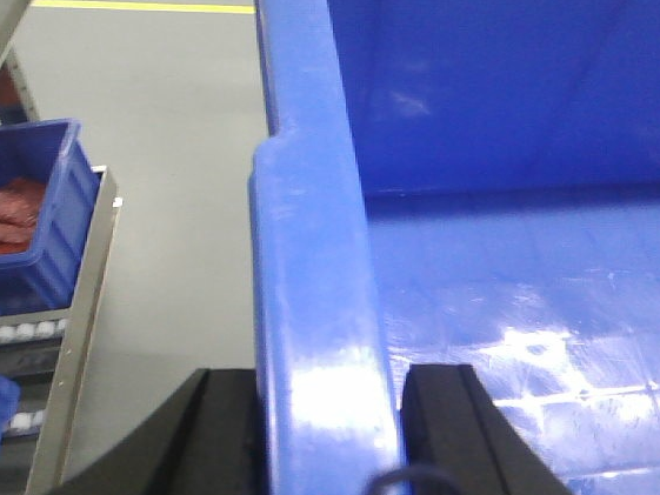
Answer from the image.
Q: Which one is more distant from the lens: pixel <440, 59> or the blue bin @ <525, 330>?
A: the blue bin @ <525, 330>
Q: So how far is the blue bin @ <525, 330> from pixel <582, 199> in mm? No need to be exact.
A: 97 mm
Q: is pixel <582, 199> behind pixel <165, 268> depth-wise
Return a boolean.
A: false
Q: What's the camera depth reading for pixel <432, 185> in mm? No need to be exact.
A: 331 mm
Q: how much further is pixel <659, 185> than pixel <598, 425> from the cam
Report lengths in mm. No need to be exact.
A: 78 mm
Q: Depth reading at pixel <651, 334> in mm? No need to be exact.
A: 309 mm
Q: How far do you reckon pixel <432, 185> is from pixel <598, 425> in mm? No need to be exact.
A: 146 mm
